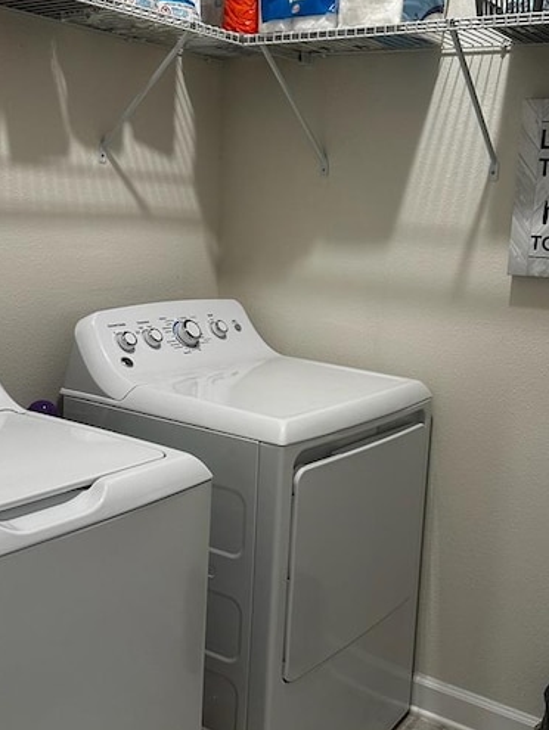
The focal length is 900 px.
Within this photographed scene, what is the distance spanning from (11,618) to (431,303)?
1.41 meters

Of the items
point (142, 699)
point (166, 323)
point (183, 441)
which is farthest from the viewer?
point (166, 323)

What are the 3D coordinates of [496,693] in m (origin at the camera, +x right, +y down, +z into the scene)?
(0.58, 0.86, 2.34)

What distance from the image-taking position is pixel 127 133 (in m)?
2.31

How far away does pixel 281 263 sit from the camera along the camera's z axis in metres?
2.56

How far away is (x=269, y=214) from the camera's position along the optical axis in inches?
101

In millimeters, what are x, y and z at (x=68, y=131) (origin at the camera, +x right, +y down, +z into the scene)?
(-492, -559, 2156)

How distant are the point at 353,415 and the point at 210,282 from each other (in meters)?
0.86

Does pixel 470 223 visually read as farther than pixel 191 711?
Yes

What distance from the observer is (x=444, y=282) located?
7.51 feet

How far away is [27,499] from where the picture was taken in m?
1.33

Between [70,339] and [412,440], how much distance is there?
883mm

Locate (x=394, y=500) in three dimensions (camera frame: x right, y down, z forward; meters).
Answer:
(0.29, 0.33, 2.19)

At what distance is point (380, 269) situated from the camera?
7.84 ft

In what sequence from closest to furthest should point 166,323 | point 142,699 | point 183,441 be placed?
1. point 142,699
2. point 183,441
3. point 166,323

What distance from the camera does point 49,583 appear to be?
130 cm

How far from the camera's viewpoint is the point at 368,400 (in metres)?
2.03

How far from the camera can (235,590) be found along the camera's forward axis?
6.20 ft

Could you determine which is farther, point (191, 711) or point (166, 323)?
point (166, 323)

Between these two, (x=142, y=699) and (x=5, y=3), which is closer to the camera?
(x=142, y=699)

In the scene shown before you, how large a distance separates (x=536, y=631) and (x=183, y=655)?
109 cm

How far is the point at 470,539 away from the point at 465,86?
1152 mm

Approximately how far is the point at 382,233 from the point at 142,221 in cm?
64
